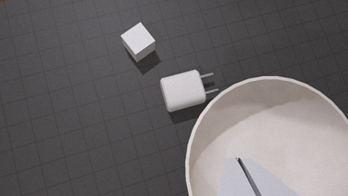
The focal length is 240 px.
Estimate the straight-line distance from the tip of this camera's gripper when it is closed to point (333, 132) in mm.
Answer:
186

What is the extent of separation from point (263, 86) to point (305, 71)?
0.090 metres

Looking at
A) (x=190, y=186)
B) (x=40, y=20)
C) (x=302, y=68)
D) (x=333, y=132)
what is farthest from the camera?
(x=302, y=68)

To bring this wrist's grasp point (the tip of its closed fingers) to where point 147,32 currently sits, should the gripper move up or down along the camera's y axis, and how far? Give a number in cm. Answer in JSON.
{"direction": "up", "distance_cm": 10.3}

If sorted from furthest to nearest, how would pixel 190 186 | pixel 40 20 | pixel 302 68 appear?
pixel 302 68 > pixel 40 20 > pixel 190 186

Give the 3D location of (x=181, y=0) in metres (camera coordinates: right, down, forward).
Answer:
(0.009, -0.121, 0.296)

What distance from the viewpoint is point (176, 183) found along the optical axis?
10.19 inches

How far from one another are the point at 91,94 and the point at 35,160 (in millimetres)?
89

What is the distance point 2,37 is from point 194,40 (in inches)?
8.65

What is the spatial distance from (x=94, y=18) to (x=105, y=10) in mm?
17

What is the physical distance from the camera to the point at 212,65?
0.285 metres

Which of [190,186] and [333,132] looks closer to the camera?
[190,186]

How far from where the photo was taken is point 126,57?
277 mm

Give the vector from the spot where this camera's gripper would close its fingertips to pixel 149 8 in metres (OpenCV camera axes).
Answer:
(-0.061, -0.141, 0.173)

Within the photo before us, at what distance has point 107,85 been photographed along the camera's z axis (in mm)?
270

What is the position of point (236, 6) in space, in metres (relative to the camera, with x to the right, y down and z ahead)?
(0.079, -0.116, 0.301)

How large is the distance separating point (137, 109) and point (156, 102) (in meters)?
0.023

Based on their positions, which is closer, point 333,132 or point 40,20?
point 333,132

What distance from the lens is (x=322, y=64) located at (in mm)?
299

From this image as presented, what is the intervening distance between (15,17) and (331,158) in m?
0.382

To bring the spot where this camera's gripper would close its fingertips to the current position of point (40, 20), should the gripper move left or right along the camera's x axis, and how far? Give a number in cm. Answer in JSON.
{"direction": "left", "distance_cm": 18.6}

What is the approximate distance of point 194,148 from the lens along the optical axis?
232mm

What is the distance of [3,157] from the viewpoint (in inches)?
9.75

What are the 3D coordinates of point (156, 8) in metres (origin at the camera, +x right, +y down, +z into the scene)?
(-0.021, -0.110, 0.291)

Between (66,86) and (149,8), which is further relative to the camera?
(149,8)

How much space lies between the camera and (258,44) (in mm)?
295

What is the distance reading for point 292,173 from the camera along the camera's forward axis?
267 millimetres
